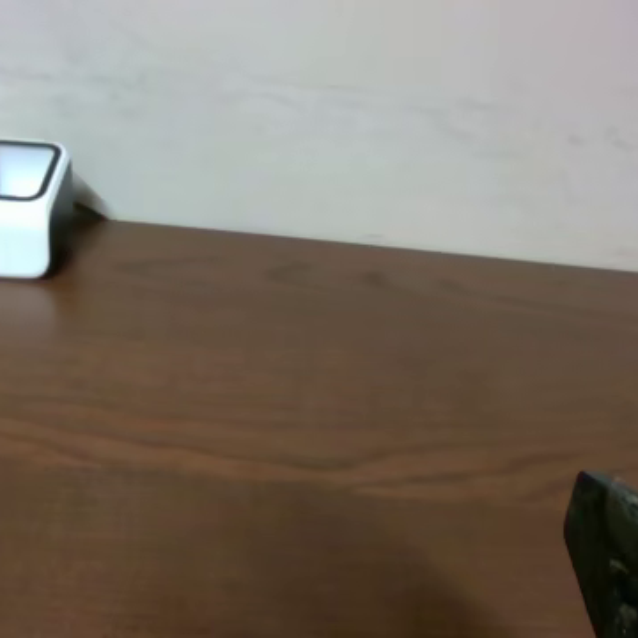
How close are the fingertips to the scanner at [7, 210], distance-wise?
~43.0 cm
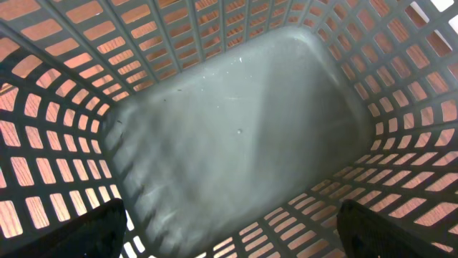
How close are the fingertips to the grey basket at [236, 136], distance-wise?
~24.0 cm
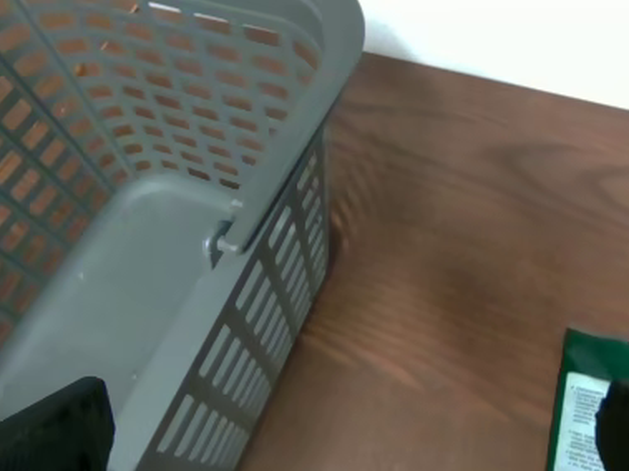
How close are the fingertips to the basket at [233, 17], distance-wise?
~28.6 cm
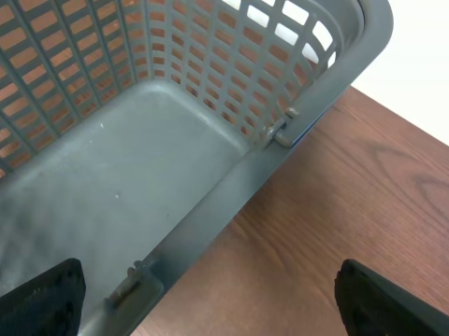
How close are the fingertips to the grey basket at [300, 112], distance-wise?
~10.9 cm
